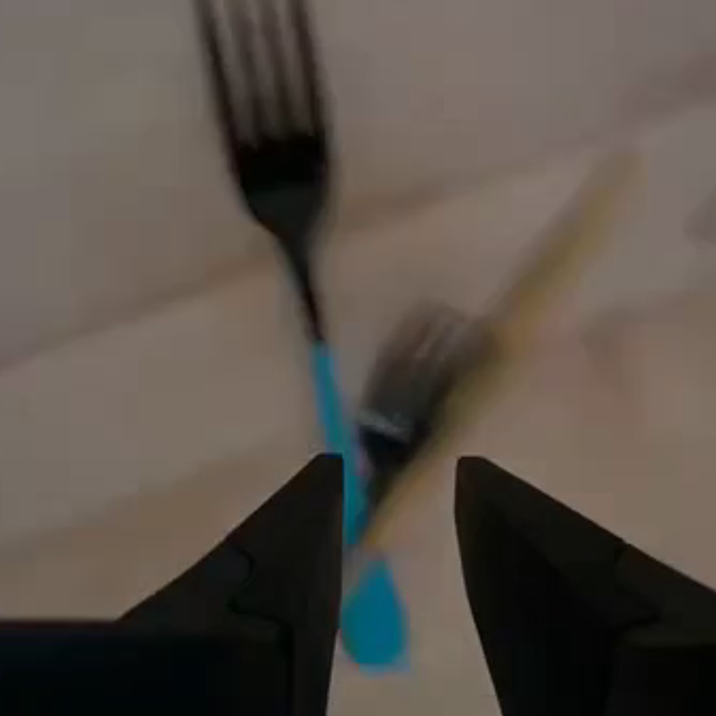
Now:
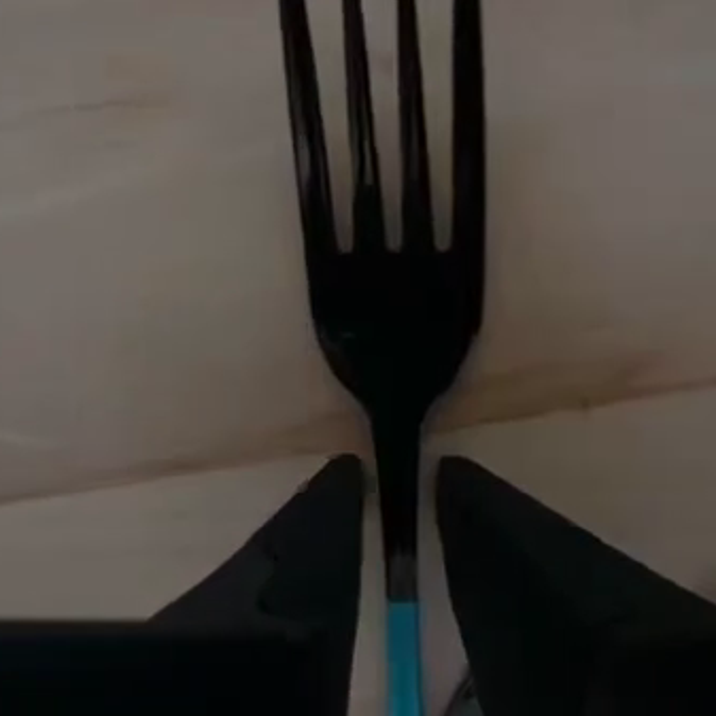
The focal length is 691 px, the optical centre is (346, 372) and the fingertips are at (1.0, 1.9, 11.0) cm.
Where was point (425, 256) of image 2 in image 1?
[299, 143]
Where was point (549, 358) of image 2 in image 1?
[376, 187]
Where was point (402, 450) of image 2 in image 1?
[299, 252]
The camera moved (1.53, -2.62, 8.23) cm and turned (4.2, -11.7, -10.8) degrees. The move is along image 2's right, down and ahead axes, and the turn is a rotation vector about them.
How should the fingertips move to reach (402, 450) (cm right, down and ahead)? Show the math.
Same point in image 1: (299, 252)
Lens distortion: small
Without the rotation = (299, 252) rotated by (-4.2, 11.7, 10.8) degrees = (458, 309)
Shift in y = 309 - 450 = -141 px
Pixels from centre = 309 - 372 = -63 px
Depth = (focal length * move down - pixels from centre * move ahead) / shift = (691 * (-2.62) - (-63) * 8.23) / (-141) = (-1810.42 - (-518.49)) / (-141) = -1291.93 / (-141) = 9.2 cm
Right of the camera = (x - centre x) * depth / focal length = (402 - 346) * 9.2 / 691 = 0.7 cm
Down from the camera = (y - centre y) * depth / focal length = (450 - 372) * 9.2 / 691 = 1.0 cm
From the fingertips = (right, down, depth) - fingertips = (0.7, 1.0, 9.2) - (1.0, 1.9, 11.0) = (-0.3, -0.9, -1.8) cm
Between the fingers? maybe
